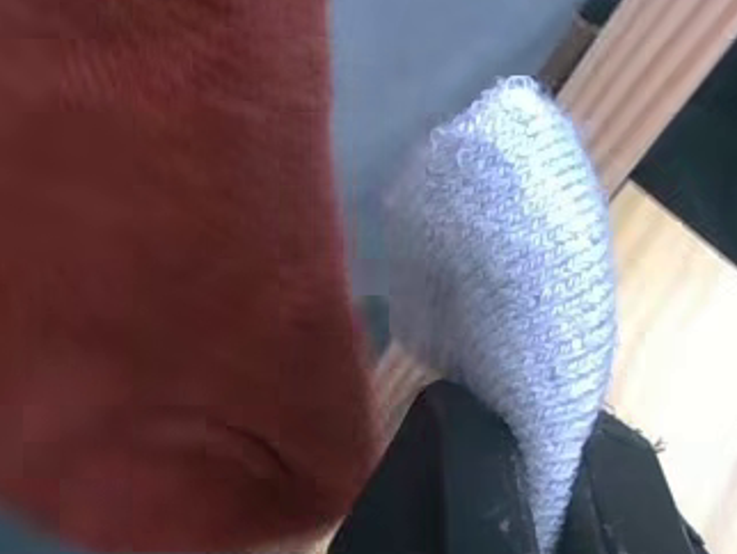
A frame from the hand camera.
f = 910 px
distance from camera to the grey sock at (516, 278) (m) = 0.07
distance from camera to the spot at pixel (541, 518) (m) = 0.07
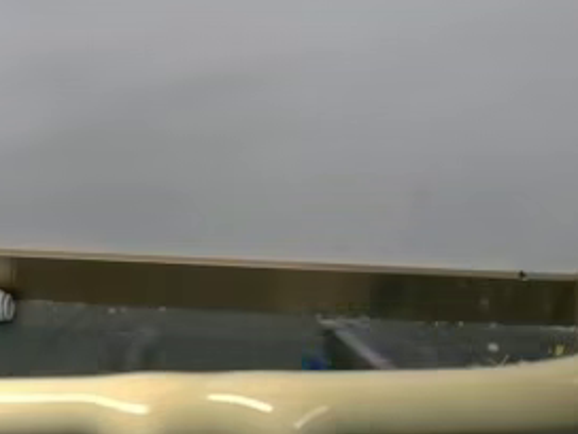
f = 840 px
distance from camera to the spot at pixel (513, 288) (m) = 1.05
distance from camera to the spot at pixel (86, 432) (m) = 0.07
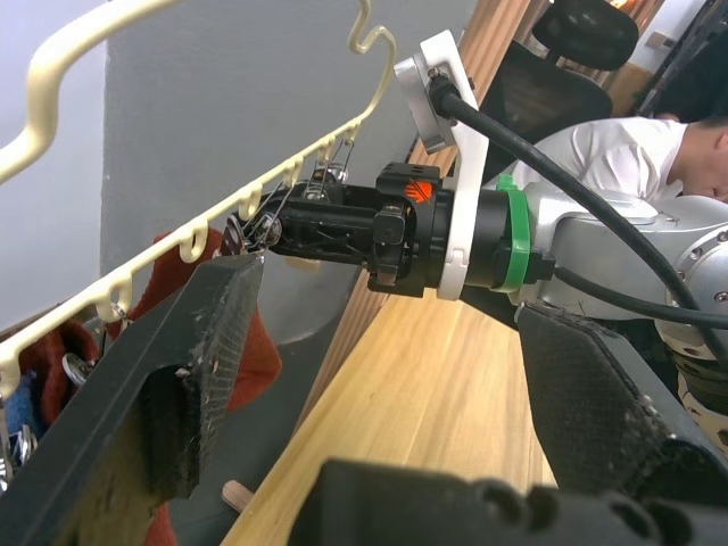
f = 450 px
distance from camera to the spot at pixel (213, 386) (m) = 0.07
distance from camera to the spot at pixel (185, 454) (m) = 0.07
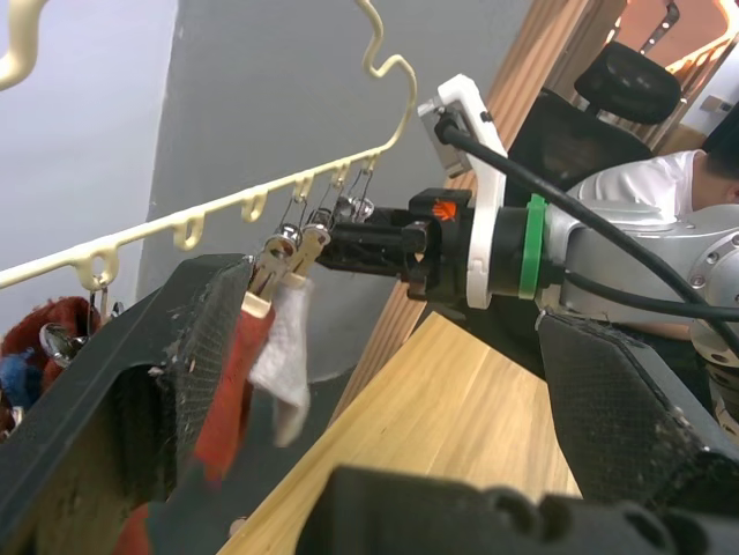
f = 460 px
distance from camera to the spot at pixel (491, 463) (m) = 0.48
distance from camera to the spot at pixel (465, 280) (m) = 0.23
